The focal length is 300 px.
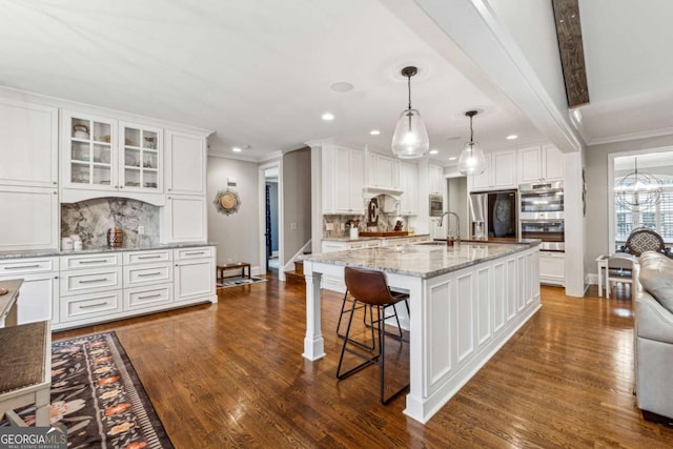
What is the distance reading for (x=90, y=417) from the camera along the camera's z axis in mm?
1845

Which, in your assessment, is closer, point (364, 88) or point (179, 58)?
point (179, 58)

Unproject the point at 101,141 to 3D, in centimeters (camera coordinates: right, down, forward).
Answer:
(-299, -106, 386)

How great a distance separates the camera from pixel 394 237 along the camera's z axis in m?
5.86

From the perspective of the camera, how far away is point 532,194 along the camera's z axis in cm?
552

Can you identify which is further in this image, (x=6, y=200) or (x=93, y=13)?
(x=6, y=200)

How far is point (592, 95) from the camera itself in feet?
11.6

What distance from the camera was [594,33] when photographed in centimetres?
324

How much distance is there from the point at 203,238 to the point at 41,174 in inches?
75.4

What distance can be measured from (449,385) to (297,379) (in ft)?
3.59

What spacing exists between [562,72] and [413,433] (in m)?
3.88

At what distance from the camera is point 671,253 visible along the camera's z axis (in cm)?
473

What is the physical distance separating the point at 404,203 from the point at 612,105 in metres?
3.66

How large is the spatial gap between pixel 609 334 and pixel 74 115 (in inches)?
252

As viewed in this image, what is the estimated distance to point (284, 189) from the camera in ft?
19.9

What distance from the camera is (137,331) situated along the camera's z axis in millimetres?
3303

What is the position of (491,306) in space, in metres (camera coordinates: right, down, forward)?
(1.37, 0.73, 2.69)

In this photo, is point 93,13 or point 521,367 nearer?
point 93,13

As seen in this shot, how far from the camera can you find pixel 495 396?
206 cm

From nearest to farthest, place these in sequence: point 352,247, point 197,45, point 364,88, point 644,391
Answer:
point 644,391 < point 197,45 < point 364,88 < point 352,247

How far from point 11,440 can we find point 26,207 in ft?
10.3

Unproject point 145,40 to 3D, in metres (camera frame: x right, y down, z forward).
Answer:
(-1.46, -1.41, 2.32)

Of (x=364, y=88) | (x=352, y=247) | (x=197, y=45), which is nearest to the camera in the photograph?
(x=197, y=45)
